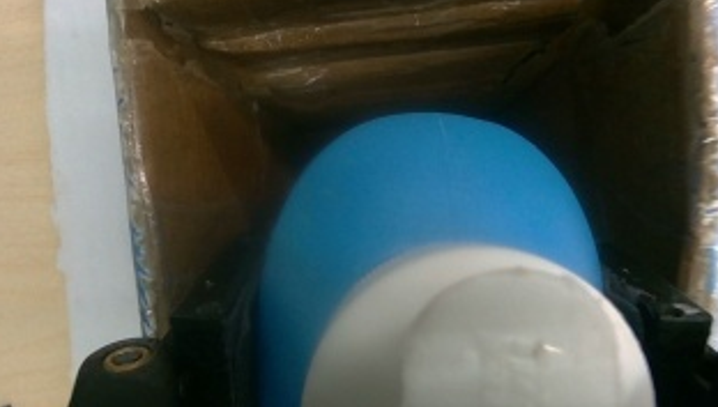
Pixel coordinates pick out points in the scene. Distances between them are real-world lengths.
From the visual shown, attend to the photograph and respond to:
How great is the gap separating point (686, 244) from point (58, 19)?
310 mm

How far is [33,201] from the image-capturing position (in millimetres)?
283

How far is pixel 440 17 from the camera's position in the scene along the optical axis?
0.12 metres

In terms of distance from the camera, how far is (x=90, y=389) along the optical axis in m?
0.06

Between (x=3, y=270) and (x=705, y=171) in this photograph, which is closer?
(x=705, y=171)

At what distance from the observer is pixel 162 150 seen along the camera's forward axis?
0.10 metres

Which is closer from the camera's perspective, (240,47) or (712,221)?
(712,221)

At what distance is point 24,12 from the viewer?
285 mm

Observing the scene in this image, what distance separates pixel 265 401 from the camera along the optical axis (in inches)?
3.17

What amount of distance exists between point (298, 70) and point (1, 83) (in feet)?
0.76

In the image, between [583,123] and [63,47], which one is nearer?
[583,123]

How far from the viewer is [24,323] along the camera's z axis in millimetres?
284

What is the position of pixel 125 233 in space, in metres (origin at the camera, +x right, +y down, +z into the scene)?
(-0.126, 0.016, 0.270)

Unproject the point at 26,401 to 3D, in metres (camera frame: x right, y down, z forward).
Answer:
(-0.192, 0.115, 0.284)

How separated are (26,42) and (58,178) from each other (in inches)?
3.13

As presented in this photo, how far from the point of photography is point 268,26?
116mm

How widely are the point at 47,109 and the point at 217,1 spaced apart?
0.23 m
